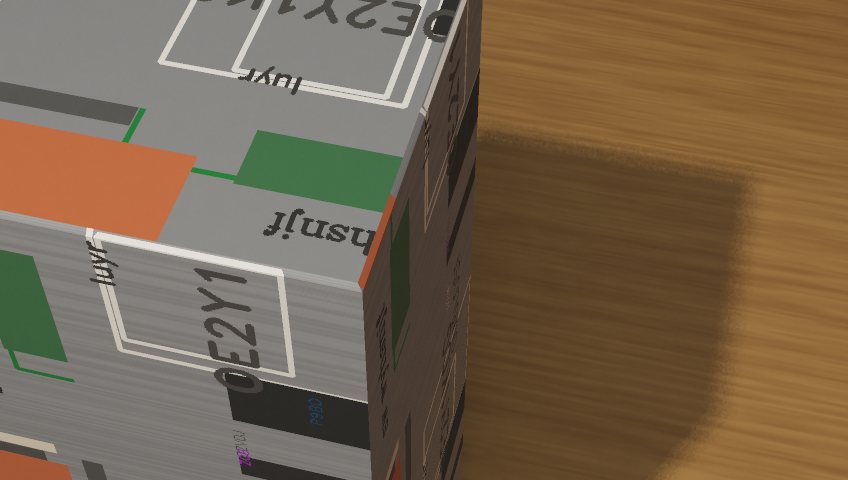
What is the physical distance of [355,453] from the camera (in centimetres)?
20.9

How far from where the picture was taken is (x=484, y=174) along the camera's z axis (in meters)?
0.439

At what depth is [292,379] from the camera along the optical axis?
0.649 feet

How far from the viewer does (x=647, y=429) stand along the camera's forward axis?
1.246 ft

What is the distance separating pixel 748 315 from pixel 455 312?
0.516 feet

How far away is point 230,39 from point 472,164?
0.210 feet

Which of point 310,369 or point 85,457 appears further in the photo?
point 85,457

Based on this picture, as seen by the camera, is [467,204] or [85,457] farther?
[467,204]

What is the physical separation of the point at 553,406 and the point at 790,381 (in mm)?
67

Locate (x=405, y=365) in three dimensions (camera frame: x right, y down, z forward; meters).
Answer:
(-0.003, 0.020, 0.225)

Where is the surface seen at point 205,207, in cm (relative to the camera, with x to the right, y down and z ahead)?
(-2.9, -0.4, 18.6)

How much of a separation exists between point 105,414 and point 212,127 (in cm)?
5.3

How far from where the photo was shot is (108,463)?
232 millimetres

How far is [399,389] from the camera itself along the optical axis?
0.733 ft

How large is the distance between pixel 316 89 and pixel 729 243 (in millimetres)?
247

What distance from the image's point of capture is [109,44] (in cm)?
20.6

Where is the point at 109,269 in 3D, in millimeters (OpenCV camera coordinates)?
(-42, 4, 188)

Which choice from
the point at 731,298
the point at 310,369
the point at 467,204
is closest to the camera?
the point at 310,369

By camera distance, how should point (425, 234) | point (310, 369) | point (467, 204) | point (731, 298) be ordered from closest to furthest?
point (310, 369), point (425, 234), point (467, 204), point (731, 298)

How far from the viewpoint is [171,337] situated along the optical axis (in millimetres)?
197

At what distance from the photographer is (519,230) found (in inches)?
16.72

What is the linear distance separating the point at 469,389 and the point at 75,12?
0.667 ft

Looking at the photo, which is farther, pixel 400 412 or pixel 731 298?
pixel 731 298
